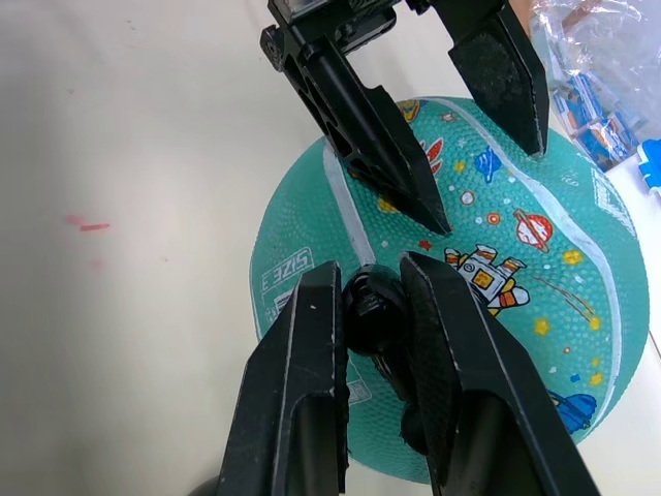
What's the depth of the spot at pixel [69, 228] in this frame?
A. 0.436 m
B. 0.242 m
B
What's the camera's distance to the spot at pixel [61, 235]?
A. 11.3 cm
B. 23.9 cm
B
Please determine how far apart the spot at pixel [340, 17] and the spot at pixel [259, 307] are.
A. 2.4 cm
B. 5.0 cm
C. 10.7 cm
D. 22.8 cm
C
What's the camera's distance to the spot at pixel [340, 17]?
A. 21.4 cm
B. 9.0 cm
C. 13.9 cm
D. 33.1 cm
C
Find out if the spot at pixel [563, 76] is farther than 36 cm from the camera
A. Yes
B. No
A
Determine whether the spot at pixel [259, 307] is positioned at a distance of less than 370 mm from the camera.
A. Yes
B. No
A
